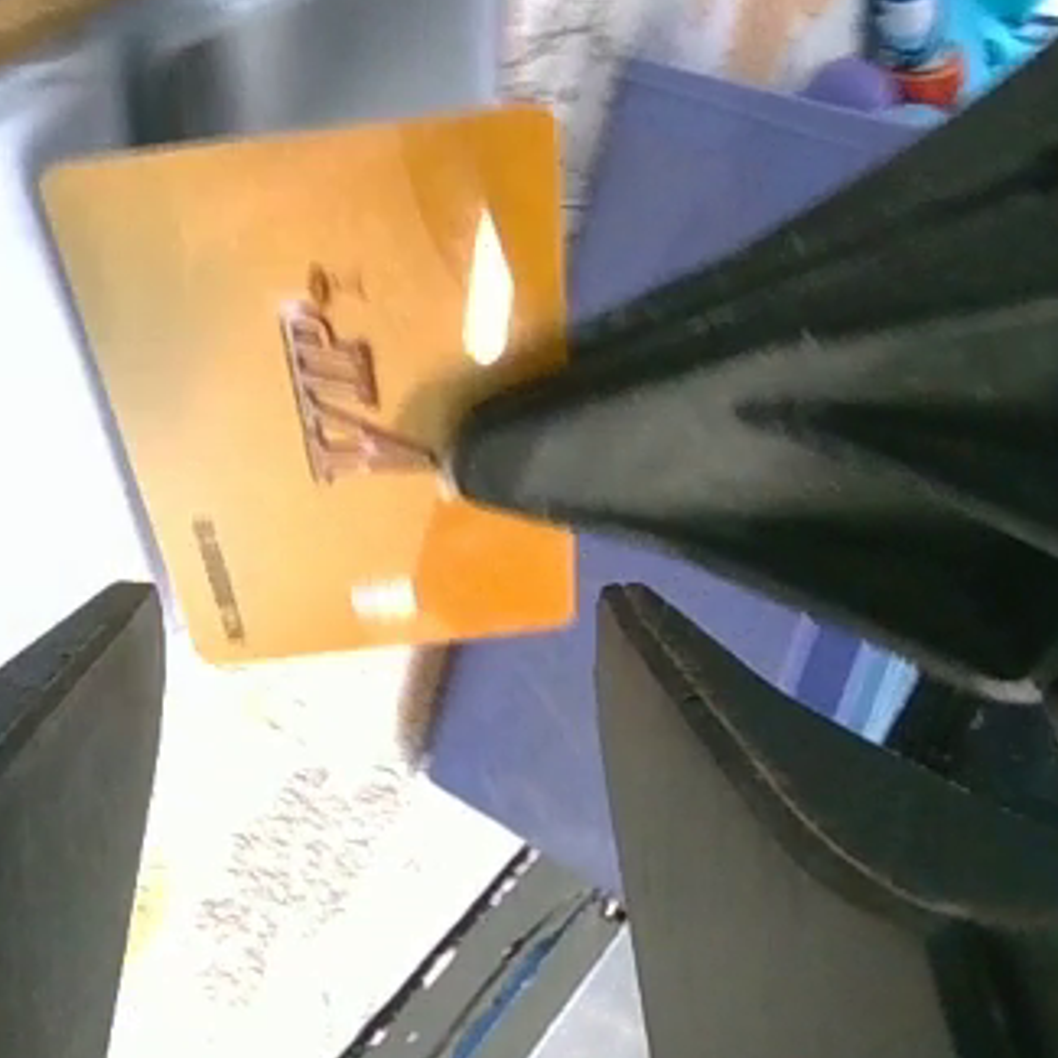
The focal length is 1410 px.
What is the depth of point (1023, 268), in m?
0.145
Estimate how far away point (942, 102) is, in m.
0.421
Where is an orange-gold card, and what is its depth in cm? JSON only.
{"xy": [314, 271], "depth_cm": 15.4}
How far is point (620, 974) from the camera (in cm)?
57.1
